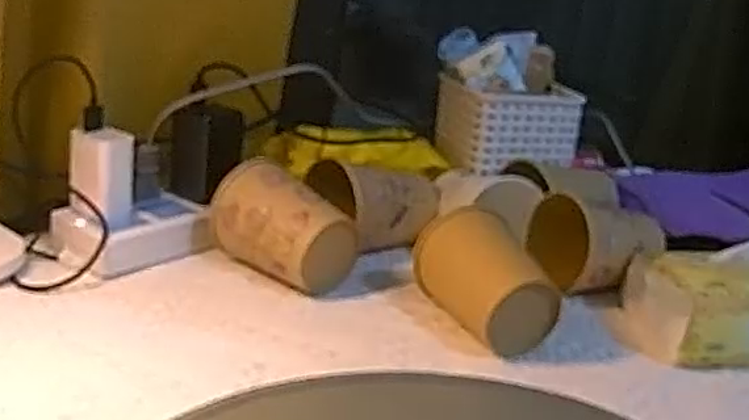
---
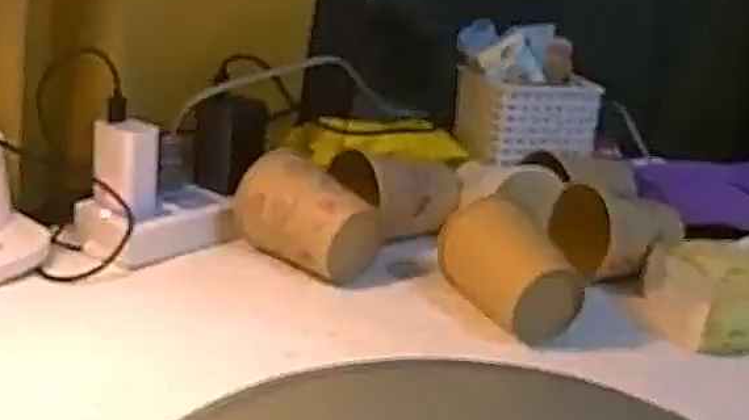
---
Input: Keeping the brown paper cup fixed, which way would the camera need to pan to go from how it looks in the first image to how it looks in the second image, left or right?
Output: left
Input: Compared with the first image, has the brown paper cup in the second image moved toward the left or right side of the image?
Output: right
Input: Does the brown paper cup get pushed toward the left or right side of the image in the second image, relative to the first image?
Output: right
